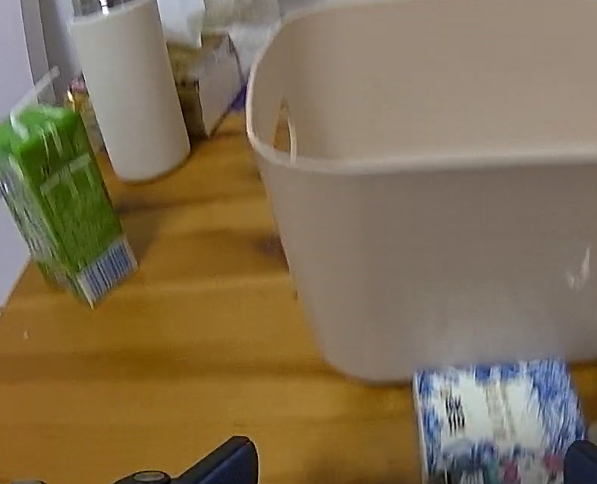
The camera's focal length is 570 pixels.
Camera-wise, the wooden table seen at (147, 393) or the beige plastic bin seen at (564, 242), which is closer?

The beige plastic bin.

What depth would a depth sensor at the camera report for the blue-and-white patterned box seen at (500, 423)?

0.190 m.

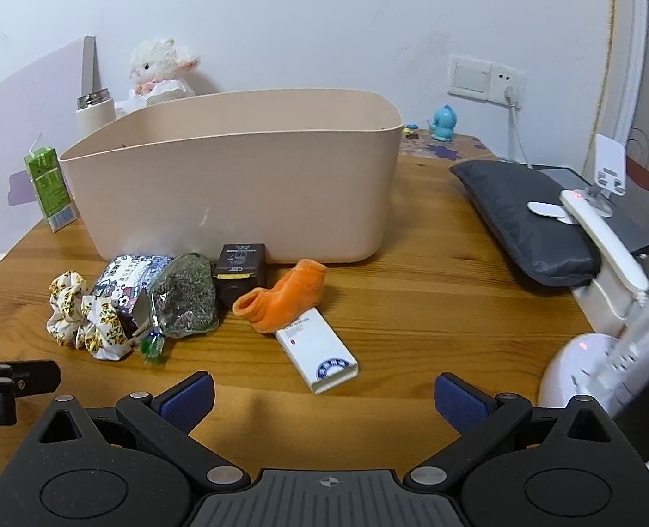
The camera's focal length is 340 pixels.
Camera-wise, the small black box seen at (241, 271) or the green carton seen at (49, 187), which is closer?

The small black box.

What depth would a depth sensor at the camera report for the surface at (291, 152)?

0.215 m.

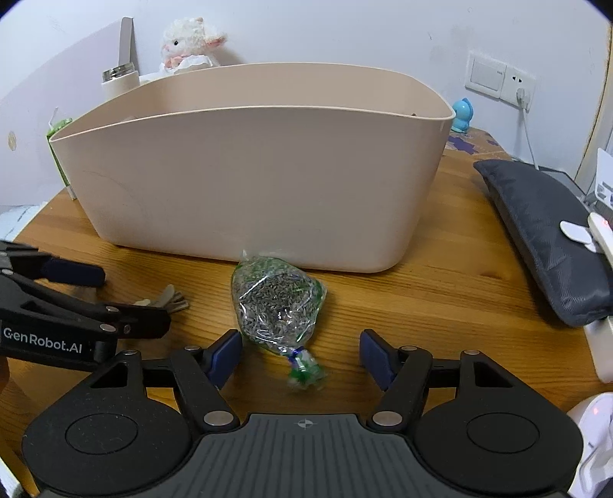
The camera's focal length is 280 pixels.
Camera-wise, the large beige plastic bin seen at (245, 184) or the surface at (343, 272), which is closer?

The large beige plastic bin seen at (245, 184).

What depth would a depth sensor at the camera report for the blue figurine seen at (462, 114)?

0.426 m.

